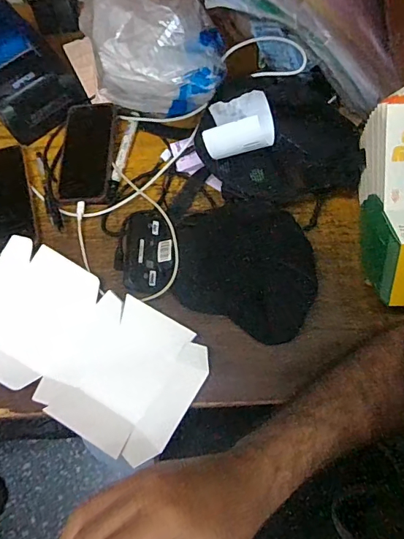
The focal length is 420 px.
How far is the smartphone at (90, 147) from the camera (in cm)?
63.7
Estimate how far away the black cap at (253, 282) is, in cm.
57.9
